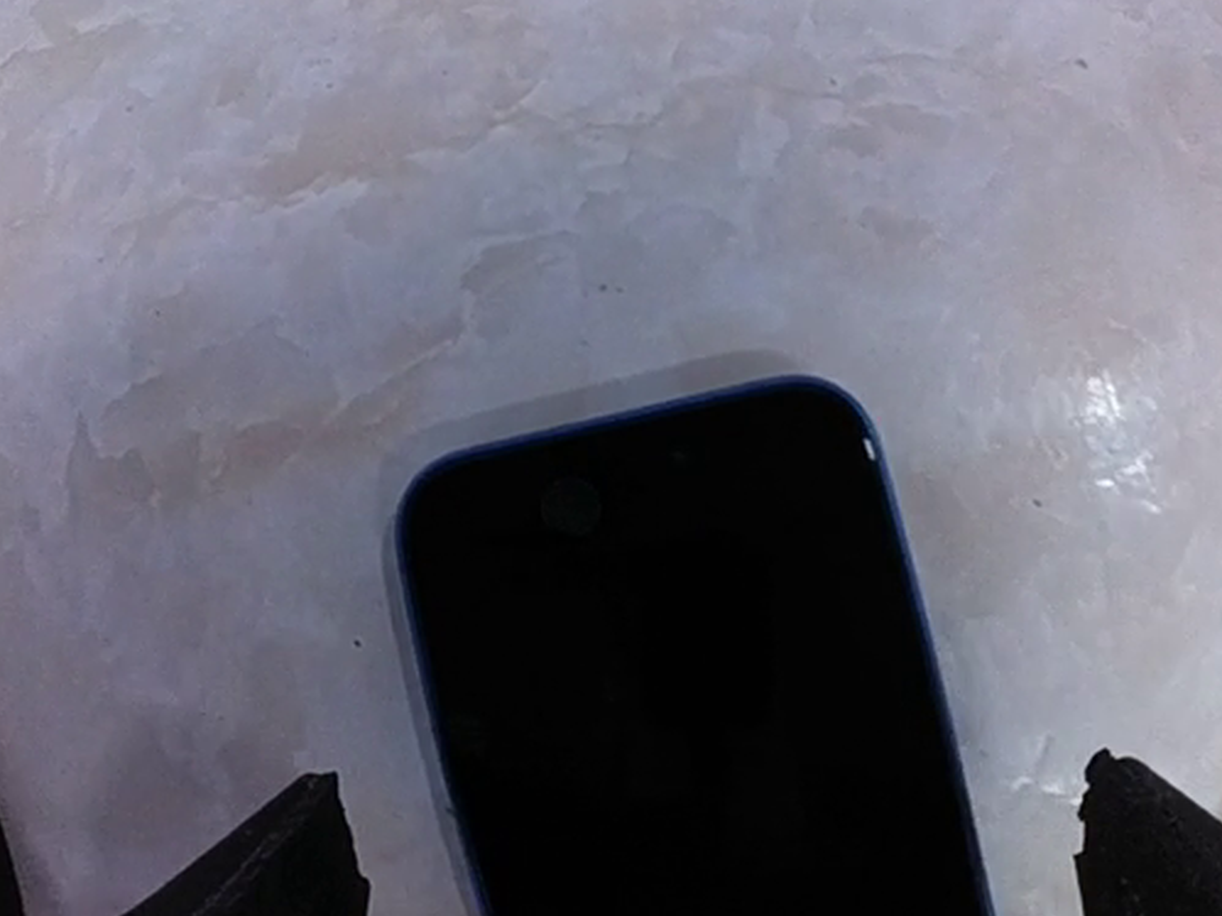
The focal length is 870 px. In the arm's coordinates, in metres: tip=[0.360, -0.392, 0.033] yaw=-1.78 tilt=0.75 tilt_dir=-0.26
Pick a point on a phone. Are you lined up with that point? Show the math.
Phone: pixel (674, 655)
Spot straight below the gripper: (712, 800)
Gap right in the picture: about -0.005 m
Gap up in the picture: about 0.022 m
Picture right, in the arm's axes = (cos(yaw), sin(yaw)) = (cos(-1.78), sin(-1.78)) = (-0.208, -0.978)
Picture up, in the arm's axes = (-sin(yaw), cos(yaw)) = (0.978, -0.208)
Move = gap right * picture right + gap up * picture up = -0.005 * (-0.208, -0.978) + 0.022 * (0.978, -0.208) = (0.023, 0.000) m
Target = tip + move = (0.360, -0.392) + (0.023, 0.000) = (0.383, -0.392) m
Length of the move = sqrt(0.023^2 + 0.000^2) = 0.023 m
Lined up (within 0.02 m)? 0.023 >= 0.02, so no
